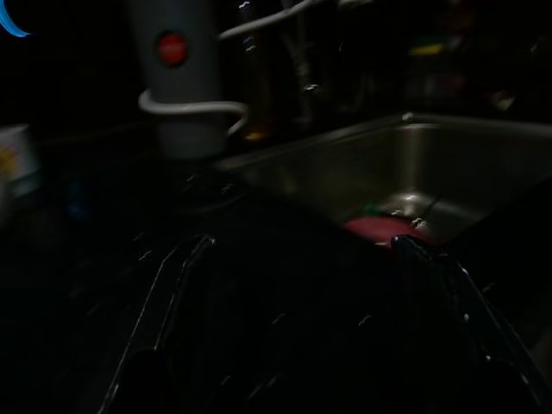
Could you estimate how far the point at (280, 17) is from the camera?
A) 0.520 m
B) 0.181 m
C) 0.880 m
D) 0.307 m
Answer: A
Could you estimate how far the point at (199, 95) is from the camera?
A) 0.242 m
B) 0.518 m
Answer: B
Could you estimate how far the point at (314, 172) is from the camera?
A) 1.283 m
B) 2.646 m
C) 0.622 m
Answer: C
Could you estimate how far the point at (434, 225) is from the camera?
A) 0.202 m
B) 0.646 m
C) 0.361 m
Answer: B
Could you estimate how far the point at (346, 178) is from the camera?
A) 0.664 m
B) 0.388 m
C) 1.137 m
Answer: A
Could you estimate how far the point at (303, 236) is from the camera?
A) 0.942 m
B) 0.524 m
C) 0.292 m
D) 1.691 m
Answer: C
